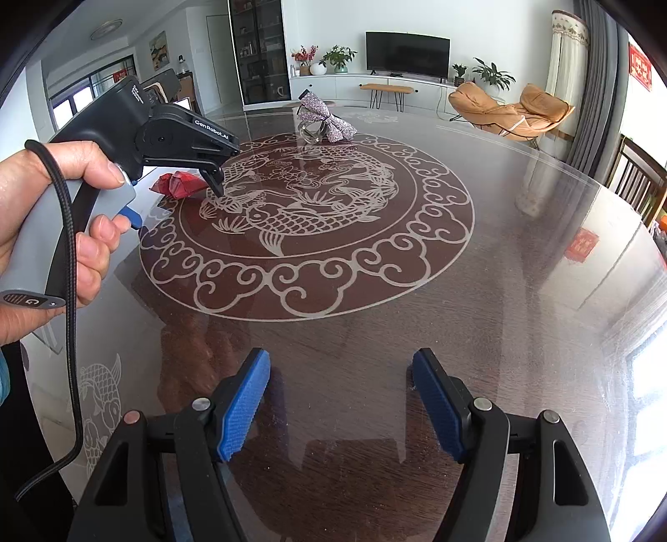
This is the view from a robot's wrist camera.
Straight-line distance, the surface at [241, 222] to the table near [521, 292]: 22.4 centimeters.
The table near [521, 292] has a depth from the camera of 14.5 centimeters.
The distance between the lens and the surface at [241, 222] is 20.3 centimeters.
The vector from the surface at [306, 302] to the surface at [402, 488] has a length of 11.2 centimeters.
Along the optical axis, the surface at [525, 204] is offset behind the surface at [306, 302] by 6.5 centimeters.
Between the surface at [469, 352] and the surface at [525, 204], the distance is 20.5 centimeters.
